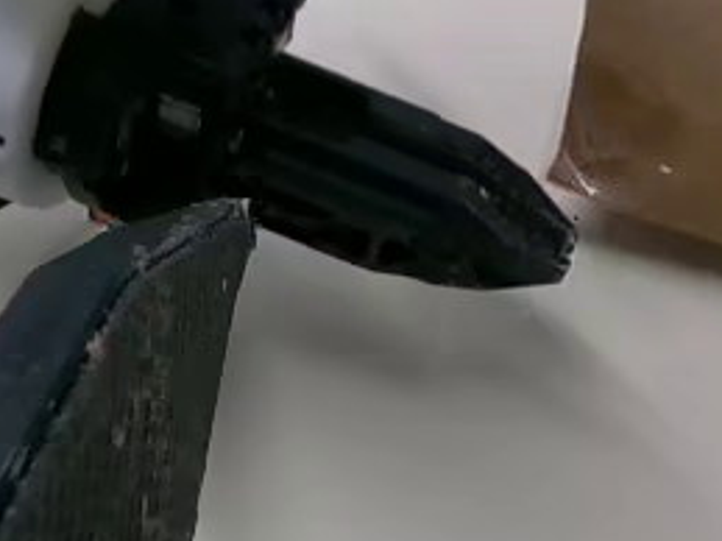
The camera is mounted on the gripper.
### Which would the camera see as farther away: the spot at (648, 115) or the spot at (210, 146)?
That would be the spot at (648, 115).

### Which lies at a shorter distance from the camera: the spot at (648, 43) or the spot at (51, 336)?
The spot at (51, 336), by the look of it.

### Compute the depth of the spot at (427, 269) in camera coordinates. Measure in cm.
That's 24.3 centimeters.

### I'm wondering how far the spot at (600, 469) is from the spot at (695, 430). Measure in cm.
Around 2.6 centimeters, point to point.

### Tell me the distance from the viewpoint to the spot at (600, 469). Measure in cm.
Its depth is about 25.6 centimeters.

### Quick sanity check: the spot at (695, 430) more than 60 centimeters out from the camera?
No

